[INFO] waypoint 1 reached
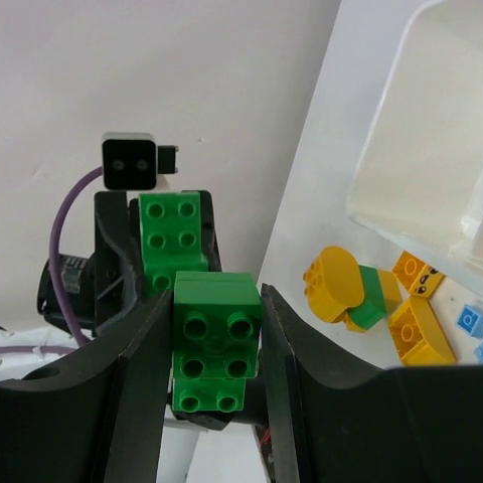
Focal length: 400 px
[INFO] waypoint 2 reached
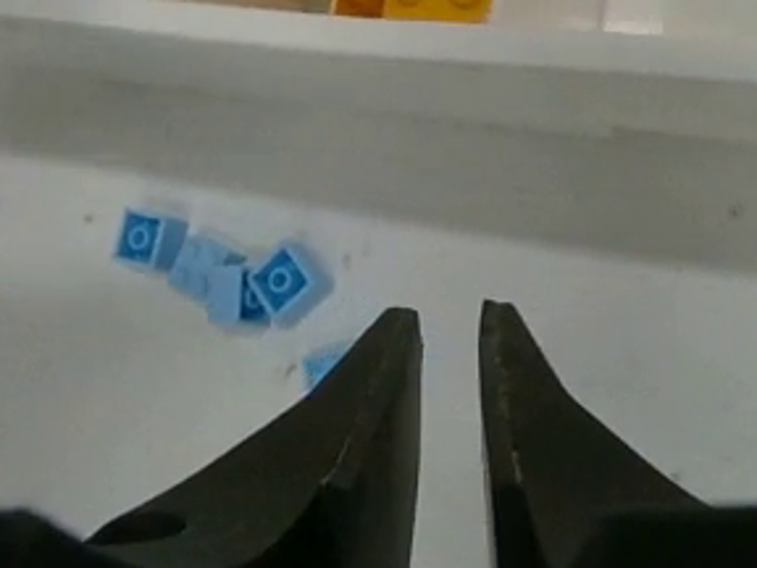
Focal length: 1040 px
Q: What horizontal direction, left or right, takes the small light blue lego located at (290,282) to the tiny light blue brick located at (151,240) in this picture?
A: Left.
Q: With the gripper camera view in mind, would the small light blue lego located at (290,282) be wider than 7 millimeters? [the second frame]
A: Yep.
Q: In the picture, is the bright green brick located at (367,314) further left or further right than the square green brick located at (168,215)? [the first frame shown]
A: Right.
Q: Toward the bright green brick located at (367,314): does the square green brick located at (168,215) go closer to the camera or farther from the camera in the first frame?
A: Farther.
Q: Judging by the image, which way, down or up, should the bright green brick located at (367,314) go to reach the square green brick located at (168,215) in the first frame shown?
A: Up.
